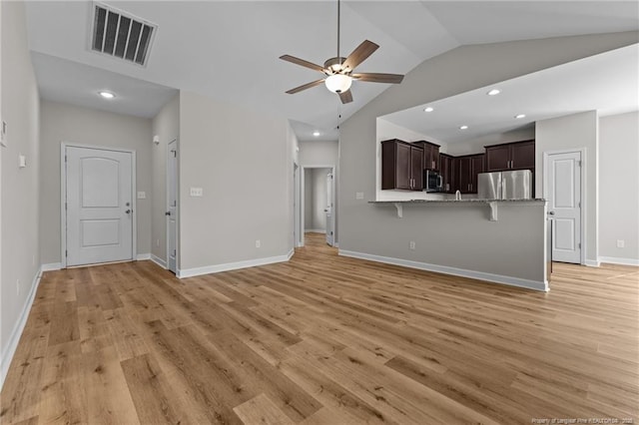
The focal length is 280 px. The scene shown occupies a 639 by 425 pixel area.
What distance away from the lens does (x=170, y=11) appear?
2.83m

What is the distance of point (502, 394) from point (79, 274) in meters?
5.28

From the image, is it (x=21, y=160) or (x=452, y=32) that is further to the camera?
(x=452, y=32)

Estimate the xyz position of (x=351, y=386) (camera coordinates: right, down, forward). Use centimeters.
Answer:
(18, 98, 155)

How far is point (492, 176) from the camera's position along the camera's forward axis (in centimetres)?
580

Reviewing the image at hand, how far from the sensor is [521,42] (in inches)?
137

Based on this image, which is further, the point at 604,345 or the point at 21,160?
the point at 21,160

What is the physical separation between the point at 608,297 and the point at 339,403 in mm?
3584

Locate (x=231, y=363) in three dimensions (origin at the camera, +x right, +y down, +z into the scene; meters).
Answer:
(-0.57, 0.98, 1.79)

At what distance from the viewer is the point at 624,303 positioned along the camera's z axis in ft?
9.61

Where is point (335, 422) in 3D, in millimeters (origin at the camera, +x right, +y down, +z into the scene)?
(77, 980, 1294)

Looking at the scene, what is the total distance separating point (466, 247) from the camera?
4.16m

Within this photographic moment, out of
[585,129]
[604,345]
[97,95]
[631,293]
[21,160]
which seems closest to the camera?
[604,345]

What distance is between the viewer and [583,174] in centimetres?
493

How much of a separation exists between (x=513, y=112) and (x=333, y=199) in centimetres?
436

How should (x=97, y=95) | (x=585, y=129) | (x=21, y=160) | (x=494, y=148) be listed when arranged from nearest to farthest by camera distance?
1. (x=21, y=160)
2. (x=97, y=95)
3. (x=585, y=129)
4. (x=494, y=148)

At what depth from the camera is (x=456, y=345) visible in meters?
2.02

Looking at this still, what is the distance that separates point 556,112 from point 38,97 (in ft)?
27.1

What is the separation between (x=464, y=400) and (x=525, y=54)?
13.2ft

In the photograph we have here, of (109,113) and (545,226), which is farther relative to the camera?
(109,113)

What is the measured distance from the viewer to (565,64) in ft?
10.6

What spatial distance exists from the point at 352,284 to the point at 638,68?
431 centimetres

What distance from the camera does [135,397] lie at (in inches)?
58.0
